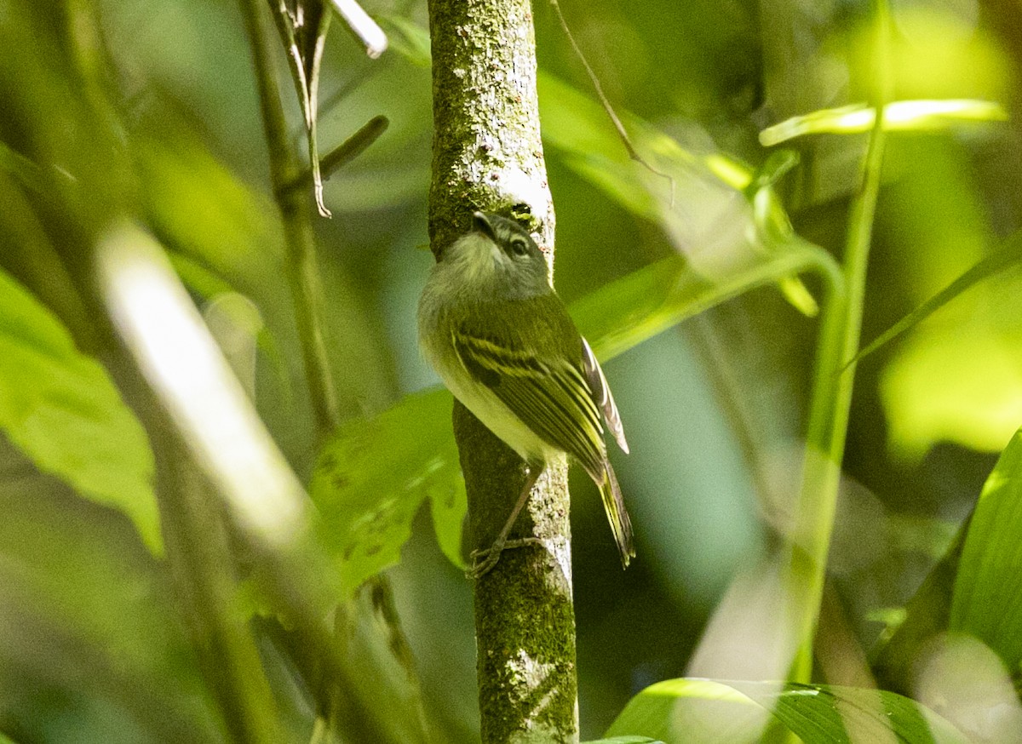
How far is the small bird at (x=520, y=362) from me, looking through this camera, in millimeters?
365
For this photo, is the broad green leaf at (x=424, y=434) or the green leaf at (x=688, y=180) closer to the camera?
broad green leaf
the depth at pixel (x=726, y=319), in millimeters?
527
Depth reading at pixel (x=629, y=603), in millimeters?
510
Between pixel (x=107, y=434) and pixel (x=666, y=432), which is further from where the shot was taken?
pixel (x=666, y=432)
